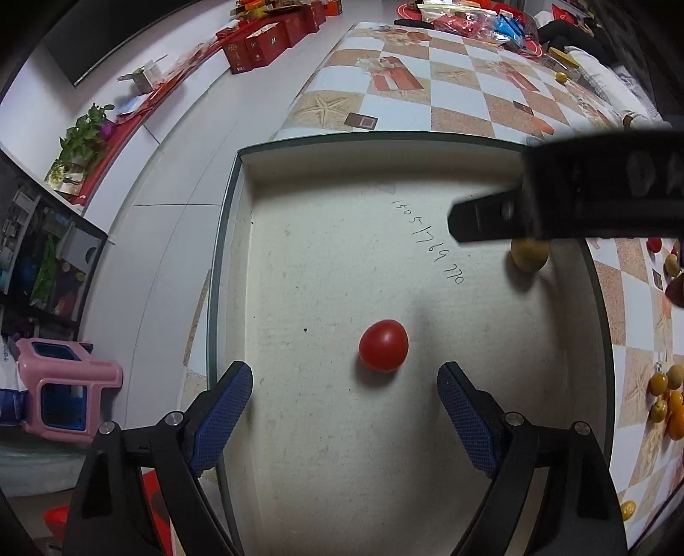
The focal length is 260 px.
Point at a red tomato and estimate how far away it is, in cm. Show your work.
Position in the image: (383, 345)
Edges: (377, 370), (390, 319)
Size in the image = √((390 − 377)² + (370 − 319)²) = 53 px
Real size ≈ 2.4 cm
Distance = focal length × real size / size in the image = 260 × 2.4 / 53 = 11.8 cm
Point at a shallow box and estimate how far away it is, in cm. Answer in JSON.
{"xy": [428, 449], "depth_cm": 11.3}
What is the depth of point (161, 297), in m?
0.795
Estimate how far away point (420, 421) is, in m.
0.118
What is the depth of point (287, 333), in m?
0.137
